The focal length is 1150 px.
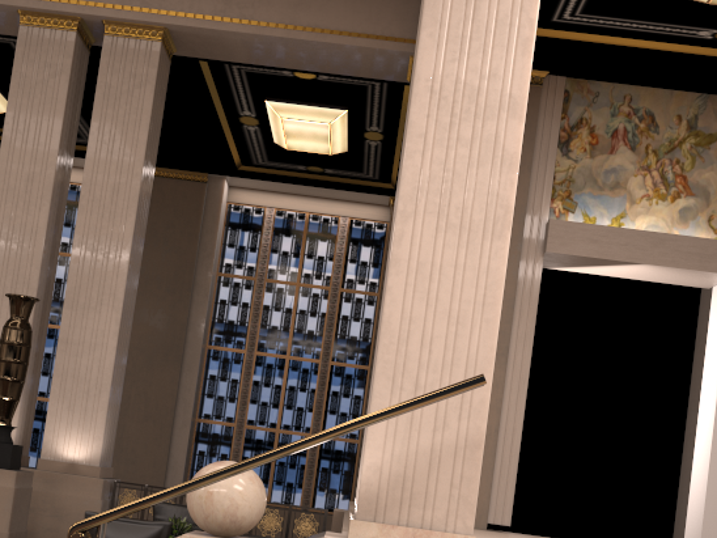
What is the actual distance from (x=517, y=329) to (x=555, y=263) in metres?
1.10

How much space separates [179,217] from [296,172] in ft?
7.27

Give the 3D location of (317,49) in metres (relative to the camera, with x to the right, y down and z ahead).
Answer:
(-0.50, -2.60, 14.10)

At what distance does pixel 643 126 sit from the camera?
45.7 ft

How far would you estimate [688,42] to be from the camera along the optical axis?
1303 cm

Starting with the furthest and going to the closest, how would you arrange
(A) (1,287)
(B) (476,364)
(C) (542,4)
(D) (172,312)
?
(D) (172,312) → (A) (1,287) → (C) (542,4) → (B) (476,364)

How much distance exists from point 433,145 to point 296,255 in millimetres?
14025

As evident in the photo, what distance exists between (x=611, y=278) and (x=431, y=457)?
1489 centimetres

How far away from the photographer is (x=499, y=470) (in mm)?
13162

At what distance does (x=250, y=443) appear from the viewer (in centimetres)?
2042

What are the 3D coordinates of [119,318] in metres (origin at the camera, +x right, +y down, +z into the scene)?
(-2.80, 0.58, 13.40)

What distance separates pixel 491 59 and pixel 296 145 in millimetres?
10986

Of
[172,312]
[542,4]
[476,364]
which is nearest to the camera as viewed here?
[476,364]

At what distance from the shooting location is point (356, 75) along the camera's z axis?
14806mm

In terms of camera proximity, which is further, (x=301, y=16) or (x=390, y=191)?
(x=390, y=191)

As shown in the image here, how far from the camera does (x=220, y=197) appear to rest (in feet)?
67.7

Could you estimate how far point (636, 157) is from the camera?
1386 cm

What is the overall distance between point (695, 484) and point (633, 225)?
3.13m

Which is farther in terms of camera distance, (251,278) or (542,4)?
(251,278)

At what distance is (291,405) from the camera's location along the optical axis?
809 inches

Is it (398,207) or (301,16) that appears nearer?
(398,207)

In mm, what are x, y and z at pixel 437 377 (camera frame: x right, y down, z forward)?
(471, 647, 6864)

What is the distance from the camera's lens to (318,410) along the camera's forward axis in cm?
2052
